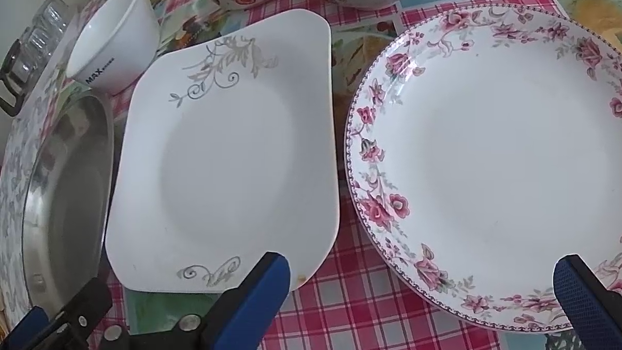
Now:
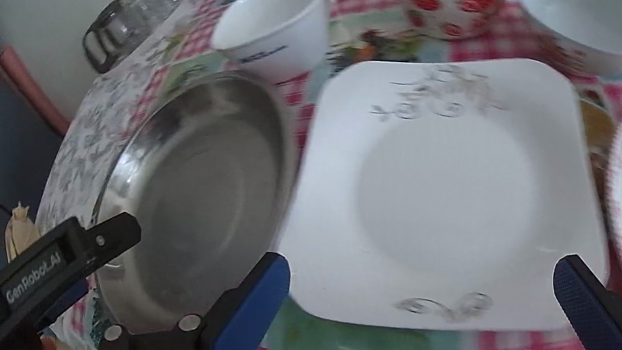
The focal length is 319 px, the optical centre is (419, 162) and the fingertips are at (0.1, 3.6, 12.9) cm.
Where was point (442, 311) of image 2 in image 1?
[206, 276]
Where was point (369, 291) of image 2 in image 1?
[162, 263]
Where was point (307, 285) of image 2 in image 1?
[124, 264]
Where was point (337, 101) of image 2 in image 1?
[143, 98]
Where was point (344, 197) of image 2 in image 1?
[152, 185]
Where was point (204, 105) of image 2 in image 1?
[70, 130]
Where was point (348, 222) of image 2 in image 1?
[155, 206]
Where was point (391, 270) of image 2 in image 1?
[181, 242]
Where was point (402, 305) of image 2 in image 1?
[182, 273]
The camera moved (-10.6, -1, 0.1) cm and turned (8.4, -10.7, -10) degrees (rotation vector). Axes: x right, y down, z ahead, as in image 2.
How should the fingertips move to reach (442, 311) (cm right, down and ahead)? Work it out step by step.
In image 1: (206, 276)
Lens distortion: too large to triangulate
Estimated depth ~ 14.0 cm
Right of the camera ~ 1.1 cm
Down from the camera ~ 7.1 cm
Offset = (right, down, depth) - fingertips = (1.1, 7.1, 14.0) - (0.1, 3.6, 12.9) = (1.0, 3.5, 1.1) cm
Between the fingers? no
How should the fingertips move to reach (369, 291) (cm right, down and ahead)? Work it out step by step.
In image 1: (162, 263)
Lens distortion: too large to triangulate
Estimated depth ~ 15.1 cm
Right of the camera ~ -2.5 cm
Down from the camera ~ 6.5 cm
Offset = (right, down, depth) - fingertips = (-2.5, 6.5, 15.1) - (0.1, 3.6, 12.9) = (-2.6, 2.9, 2.2) cm
Between the fingers? no
